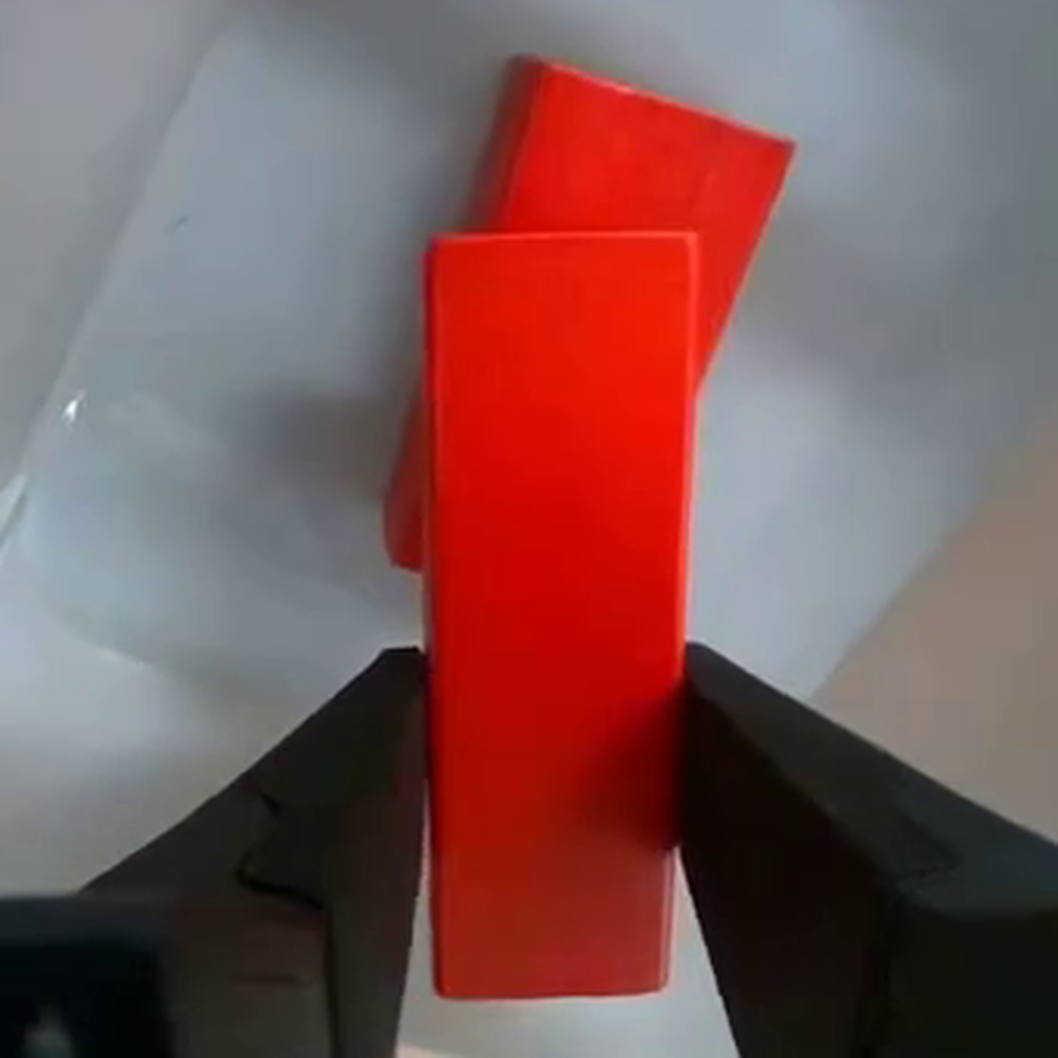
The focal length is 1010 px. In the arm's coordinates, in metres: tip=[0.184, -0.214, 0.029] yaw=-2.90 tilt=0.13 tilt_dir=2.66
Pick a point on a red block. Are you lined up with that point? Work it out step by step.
Red block: pixel (566, 575)
Where the gripper would land: (552, 684)
Error right in the picture ≈ -0.002 m
Error up in the picture ≈ 0.019 m
Picture right, in the arm's axes = (cos(yaw), sin(yaw)) = (cos(-2.90), sin(-2.90)) = (-0.971, -0.239)
Picture up, in the arm's axes = (-sin(yaw), cos(yaw)) = (0.239, -0.971)
Move = error right * picture right + error up * picture up = -0.002 * (-0.971, -0.239) + 0.019 * (0.239, -0.971) = (0.006, -0.018) m
Target = tip + move = (0.184, -0.214) + (0.006, -0.018) = (0.190, -0.232) m
Length of the move = sqrt(0.006^2 + (-0.018)^2) = 0.019 m
Lined up (within 0.02 m)? 0.019 < 0.02, so yes
